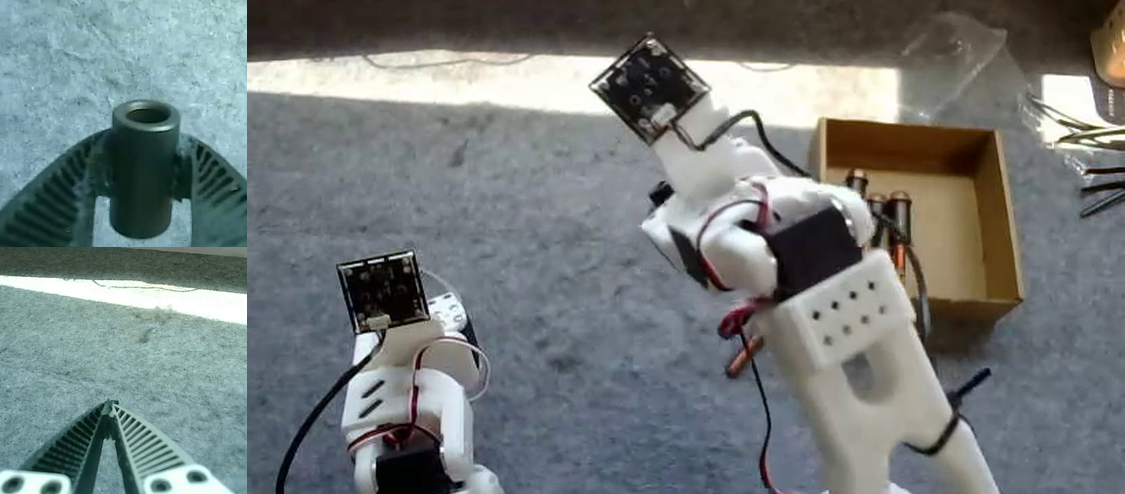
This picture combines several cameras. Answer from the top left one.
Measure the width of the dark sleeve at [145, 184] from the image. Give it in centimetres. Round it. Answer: approx. 2 centimetres
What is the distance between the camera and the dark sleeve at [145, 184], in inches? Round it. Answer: approx. 4 inches
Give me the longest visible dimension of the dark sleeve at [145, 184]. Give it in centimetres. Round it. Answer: approx. 4 centimetres
